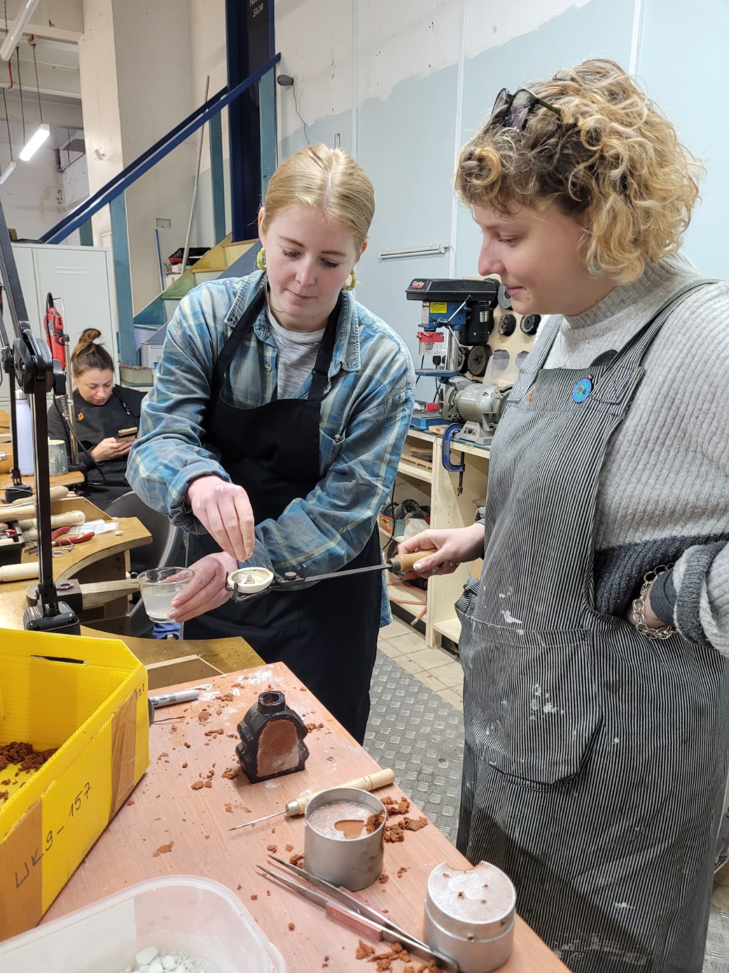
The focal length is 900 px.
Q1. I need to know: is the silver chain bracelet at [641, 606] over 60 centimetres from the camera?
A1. yep

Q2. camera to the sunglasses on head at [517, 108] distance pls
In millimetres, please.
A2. 930 millimetres

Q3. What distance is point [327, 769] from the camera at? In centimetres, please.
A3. 99.6 centimetres

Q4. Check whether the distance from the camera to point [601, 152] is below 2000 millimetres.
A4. yep

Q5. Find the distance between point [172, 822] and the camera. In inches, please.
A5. 36.1 inches

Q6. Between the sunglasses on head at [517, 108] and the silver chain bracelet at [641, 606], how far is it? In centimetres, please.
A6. 53.2 centimetres

